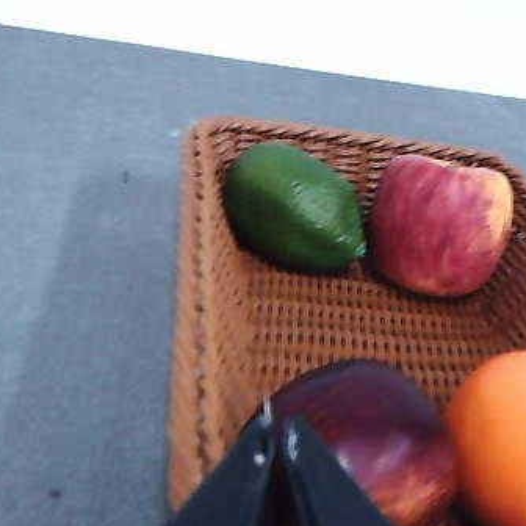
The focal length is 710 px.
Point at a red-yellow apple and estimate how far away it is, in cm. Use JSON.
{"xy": [440, 224], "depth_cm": 33.9}
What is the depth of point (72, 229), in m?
0.394
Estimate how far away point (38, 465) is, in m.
0.258
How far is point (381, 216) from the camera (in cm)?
35.8
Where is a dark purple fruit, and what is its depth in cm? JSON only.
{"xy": [378, 442], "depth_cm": 20.4}
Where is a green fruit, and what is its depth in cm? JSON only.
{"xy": [293, 205], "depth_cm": 34.9}
